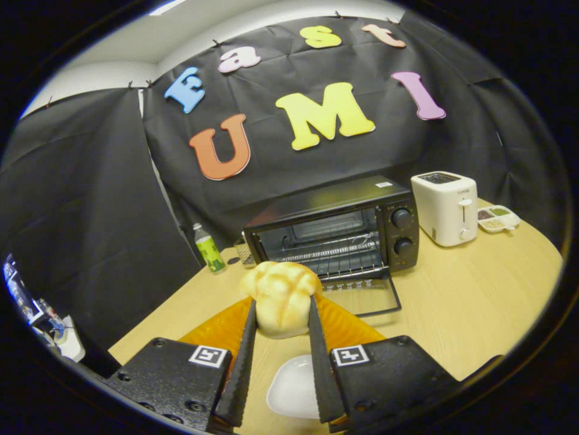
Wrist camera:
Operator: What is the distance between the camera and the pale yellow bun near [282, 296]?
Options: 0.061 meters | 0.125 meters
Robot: 0.125 meters
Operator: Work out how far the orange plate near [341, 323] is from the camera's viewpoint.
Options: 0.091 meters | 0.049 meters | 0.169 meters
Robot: 0.091 meters
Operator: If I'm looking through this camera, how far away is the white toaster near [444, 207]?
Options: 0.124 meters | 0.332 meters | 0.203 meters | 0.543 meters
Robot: 0.332 meters
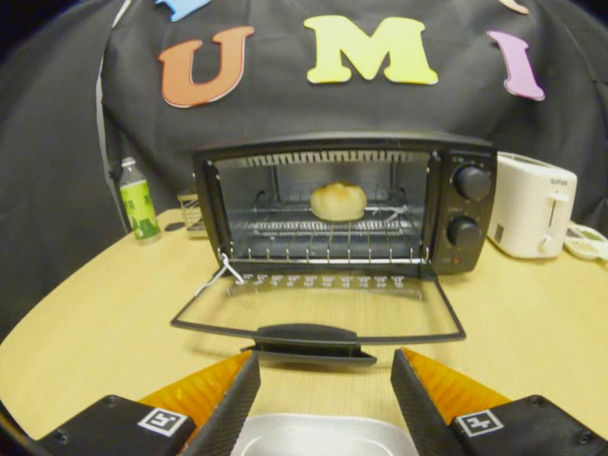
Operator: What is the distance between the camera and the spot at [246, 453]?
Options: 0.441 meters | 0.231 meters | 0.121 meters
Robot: 0.121 meters
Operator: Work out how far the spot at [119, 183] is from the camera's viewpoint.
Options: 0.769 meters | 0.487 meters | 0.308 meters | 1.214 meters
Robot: 0.769 meters
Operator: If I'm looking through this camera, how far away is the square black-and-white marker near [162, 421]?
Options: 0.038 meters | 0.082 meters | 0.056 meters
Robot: 0.056 meters
